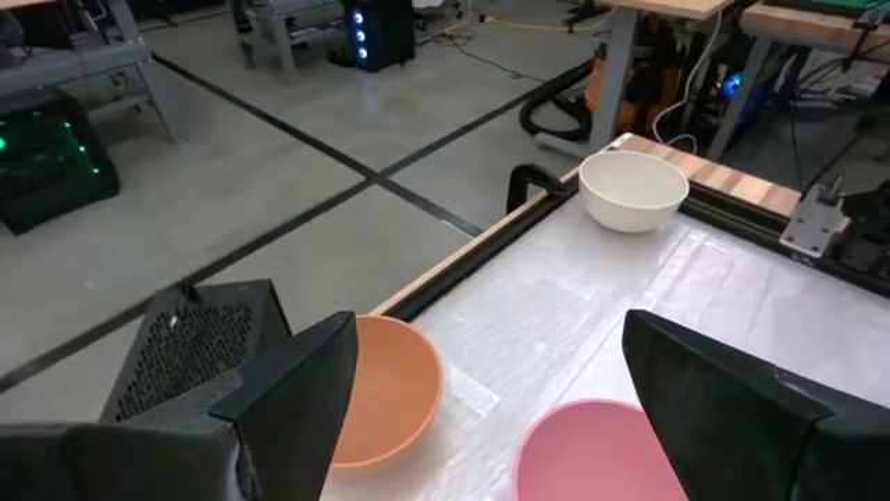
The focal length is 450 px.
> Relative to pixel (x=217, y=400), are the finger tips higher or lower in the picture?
higher
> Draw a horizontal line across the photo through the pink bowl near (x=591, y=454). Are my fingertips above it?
yes
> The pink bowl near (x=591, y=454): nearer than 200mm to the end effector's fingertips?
no
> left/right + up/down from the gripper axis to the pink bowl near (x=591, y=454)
right 109mm, then down 232mm
